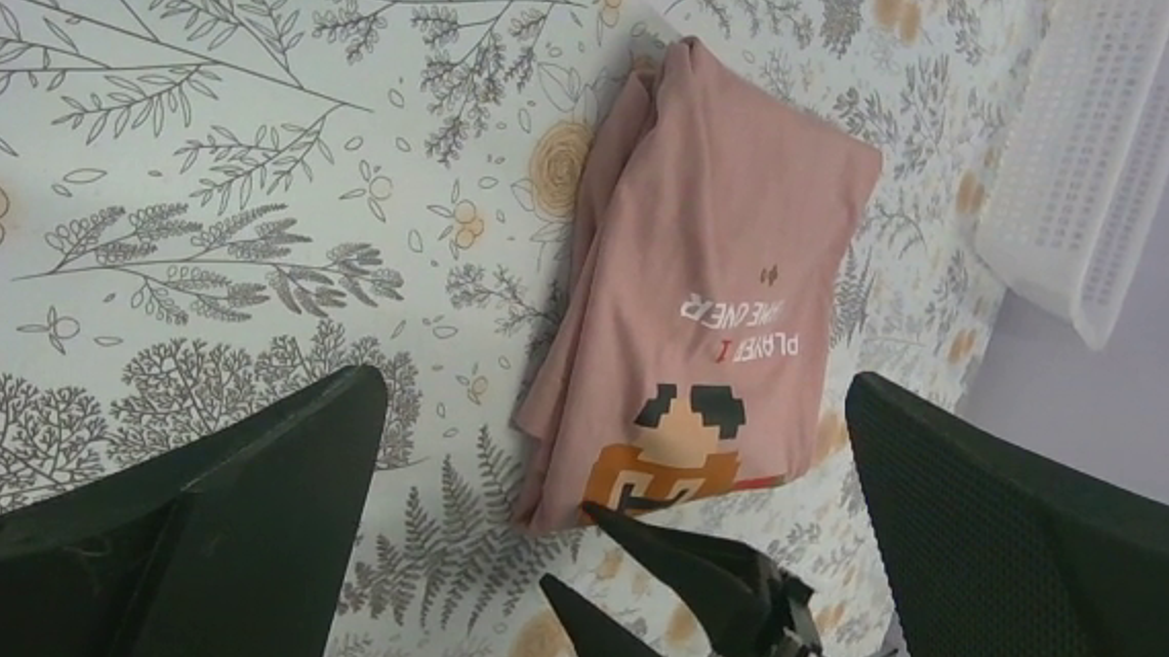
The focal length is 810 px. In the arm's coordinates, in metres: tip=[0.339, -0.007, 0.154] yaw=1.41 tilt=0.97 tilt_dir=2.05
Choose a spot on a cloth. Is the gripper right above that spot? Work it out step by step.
Cloth: at (679, 380)
Where the gripper would land: (248, 240)
Error right in the picture ≈ 0.180 m
Error up in the picture ≈ -0.106 m
Picture right, in the arm's axes = (cos(yaw), sin(yaw)) = (cos(1.41), sin(1.41)) = (0.160, 0.987)
Picture up, in the arm's axes = (-sin(yaw), cos(yaw)) = (-0.987, 0.160)
Move = error right × picture right + error up × picture up = 0.180 × (0.160, 0.987) + (-0.106) × (-0.987, 0.160) = (0.133, 0.161) m
Target = tip + move = (0.339, -0.007) + (0.133, 0.161) = (0.472, 0.154) m
Distance to move = √(0.133² + 0.161²) = 0.209 m
Lined up (within 0.02 m)? 0.209 ≥ 0.02, so no
